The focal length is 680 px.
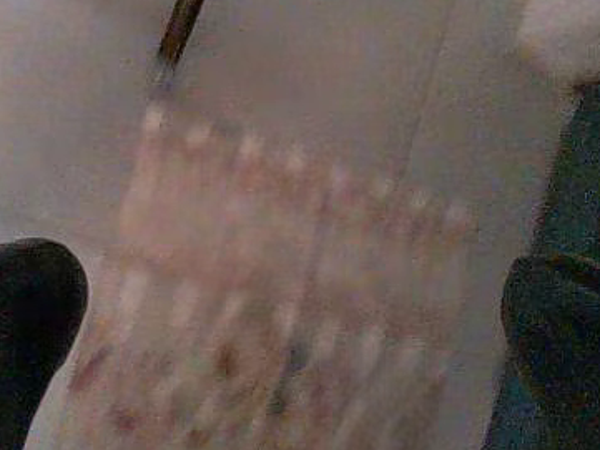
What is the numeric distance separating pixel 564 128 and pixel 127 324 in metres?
0.57

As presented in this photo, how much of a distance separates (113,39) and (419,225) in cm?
37.8

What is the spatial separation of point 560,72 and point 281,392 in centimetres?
50.9

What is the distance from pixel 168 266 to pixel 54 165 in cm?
14.4

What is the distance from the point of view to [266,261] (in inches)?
26.59

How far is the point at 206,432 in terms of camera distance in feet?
2.15

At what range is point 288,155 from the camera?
2.232 feet

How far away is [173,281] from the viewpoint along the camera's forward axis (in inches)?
25.07

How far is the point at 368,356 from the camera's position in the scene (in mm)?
728

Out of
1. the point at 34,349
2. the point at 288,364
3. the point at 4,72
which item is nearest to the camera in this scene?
the point at 34,349

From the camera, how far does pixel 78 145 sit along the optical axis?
594 millimetres

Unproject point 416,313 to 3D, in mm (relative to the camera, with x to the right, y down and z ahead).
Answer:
(125, 96, 750)

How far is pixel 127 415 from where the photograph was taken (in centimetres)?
62.3

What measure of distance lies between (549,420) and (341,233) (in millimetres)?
614

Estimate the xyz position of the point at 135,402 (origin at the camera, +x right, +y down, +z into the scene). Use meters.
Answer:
(-0.158, 0.170, 0.625)

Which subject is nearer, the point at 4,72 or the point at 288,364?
the point at 4,72

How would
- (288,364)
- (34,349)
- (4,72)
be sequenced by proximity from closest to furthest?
(34,349)
(4,72)
(288,364)

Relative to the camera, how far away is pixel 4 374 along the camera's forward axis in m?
0.07

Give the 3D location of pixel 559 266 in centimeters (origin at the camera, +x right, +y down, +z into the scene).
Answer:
(3.4, 0.5, 9.3)

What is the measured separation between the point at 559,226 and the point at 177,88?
467mm

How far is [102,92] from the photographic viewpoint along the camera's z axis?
0.60 meters

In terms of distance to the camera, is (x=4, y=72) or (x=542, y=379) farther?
(x=4, y=72)
